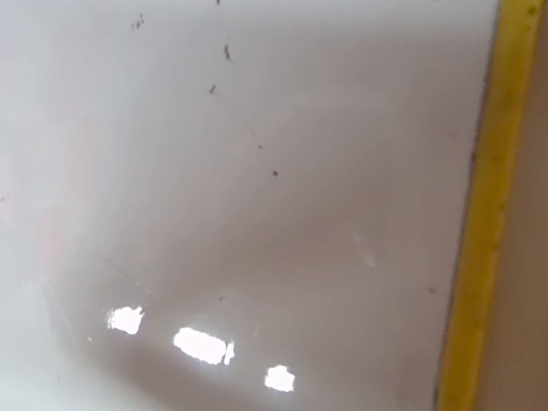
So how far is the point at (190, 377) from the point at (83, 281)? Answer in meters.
Close to 0.032 meters.

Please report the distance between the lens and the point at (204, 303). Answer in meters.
I'd say 0.112 meters.

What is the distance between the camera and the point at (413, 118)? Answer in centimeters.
9.6 centimeters from the camera.

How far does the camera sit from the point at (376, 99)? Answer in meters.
That's 0.097 meters.

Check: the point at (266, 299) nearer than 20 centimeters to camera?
yep

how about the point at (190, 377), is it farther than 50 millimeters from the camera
yep

